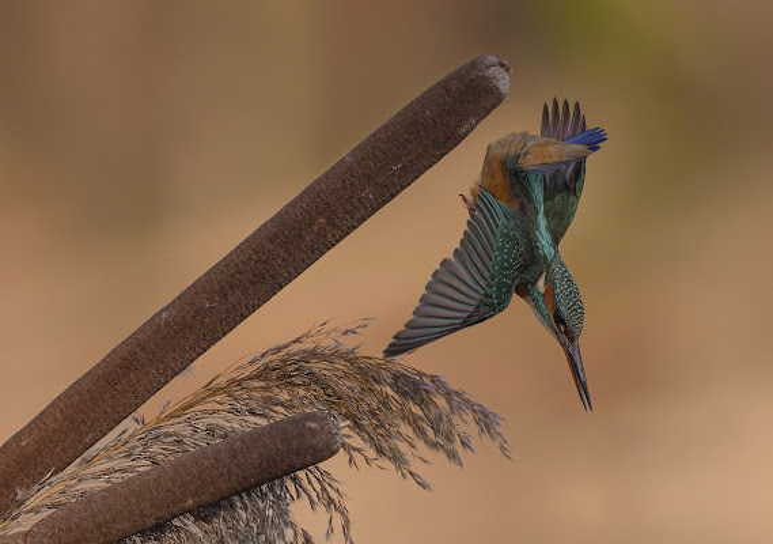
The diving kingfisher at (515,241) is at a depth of 649 mm.
